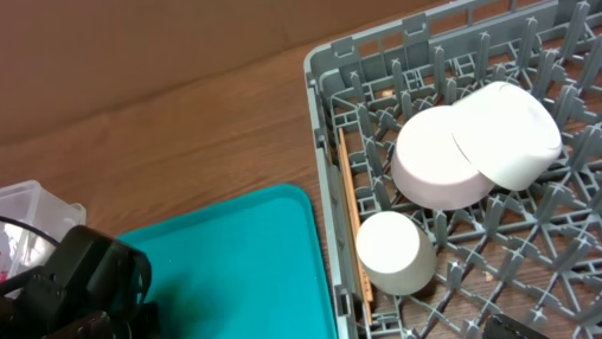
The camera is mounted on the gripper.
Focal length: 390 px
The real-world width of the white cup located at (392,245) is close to 6.1 cm.
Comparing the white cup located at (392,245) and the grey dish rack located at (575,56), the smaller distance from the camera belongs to the white cup.
